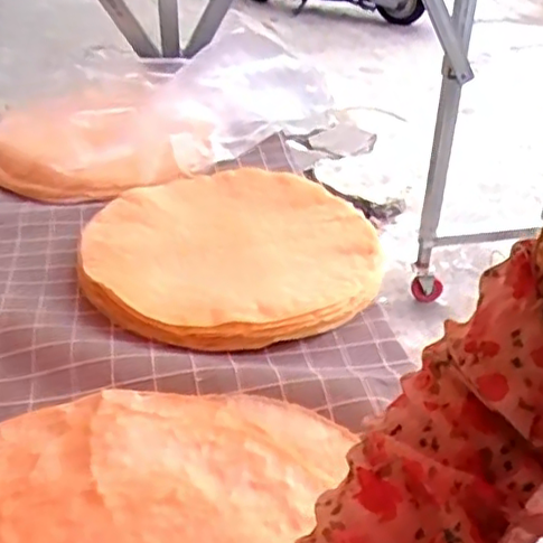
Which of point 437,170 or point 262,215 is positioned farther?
point 437,170

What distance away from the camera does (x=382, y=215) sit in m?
2.317

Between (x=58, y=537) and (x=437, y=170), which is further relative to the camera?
(x=437, y=170)

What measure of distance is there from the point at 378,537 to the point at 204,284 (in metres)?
0.497

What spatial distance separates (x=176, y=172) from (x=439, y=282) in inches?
45.64

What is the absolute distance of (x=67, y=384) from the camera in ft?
2.325

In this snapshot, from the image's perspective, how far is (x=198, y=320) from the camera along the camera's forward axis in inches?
29.52

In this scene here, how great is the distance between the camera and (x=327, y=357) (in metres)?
0.742

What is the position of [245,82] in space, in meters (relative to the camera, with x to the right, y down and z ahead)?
(-0.041, -0.298, 1.137)

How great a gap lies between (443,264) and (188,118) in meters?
1.240

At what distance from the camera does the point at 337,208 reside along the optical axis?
96.2 centimetres

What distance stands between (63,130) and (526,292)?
906 millimetres

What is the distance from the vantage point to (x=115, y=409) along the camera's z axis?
630 mm

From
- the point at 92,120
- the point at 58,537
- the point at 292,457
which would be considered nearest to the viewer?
the point at 58,537

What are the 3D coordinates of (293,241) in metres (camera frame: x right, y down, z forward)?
(0.028, -0.038, 0.898)

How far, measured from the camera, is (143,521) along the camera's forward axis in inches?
20.96

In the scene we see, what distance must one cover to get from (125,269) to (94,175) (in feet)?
0.837

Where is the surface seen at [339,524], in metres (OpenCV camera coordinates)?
(0.033, 0.121, 0.341)

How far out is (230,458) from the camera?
0.597m

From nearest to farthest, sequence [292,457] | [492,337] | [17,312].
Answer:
[492,337]
[292,457]
[17,312]

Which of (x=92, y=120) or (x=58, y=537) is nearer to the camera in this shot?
(x=58, y=537)

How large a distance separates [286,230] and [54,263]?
0.954 feet

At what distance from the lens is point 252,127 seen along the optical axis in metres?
1.129
